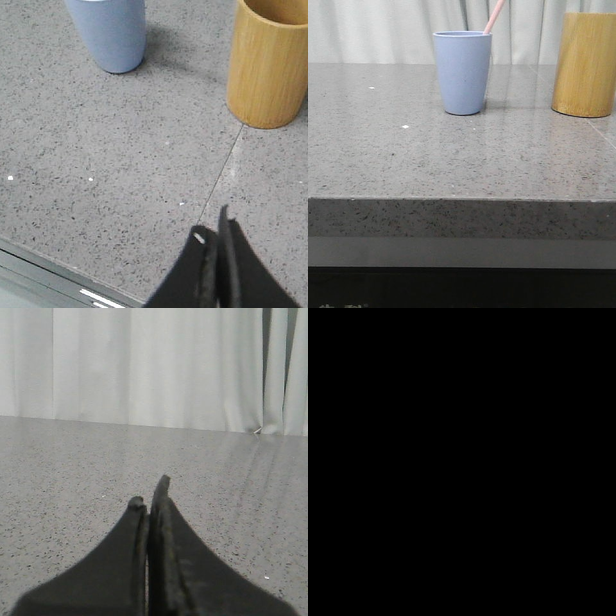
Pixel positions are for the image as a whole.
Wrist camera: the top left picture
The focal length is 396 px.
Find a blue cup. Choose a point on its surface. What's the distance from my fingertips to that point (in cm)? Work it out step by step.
Where the fingertips would meet: at (219, 254), depth ≈ 11.7 cm
Blue cup: at (107, 18), depth ≈ 36.4 cm
Ahead = object depth - fingertip depth = 36.4 - 11.7 = 24.7 cm
Right of the fingertips ≈ -9.5 cm
Down from the fingertips ≈ -14.8 cm
Distance = sqrt(ahead^2 + right^2 + down^2) = sqrt(24.7^2 + (-9.5)^2 + (-14.8)^2) = 30.3 cm
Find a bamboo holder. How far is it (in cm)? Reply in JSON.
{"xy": [280, 46], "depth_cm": 31.4}
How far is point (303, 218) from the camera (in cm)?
35.3
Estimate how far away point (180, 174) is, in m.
0.375
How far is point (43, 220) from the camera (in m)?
0.347
